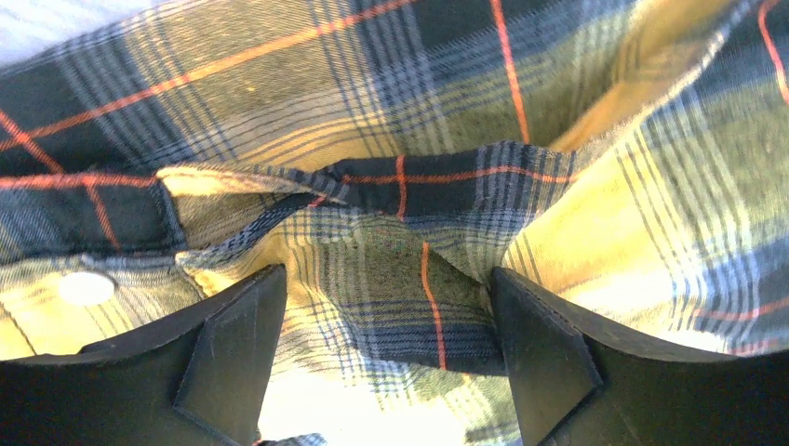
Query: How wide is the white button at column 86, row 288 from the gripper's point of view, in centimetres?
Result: 1.8
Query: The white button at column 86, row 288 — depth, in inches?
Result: 5.2
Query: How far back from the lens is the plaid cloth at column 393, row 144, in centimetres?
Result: 13.0
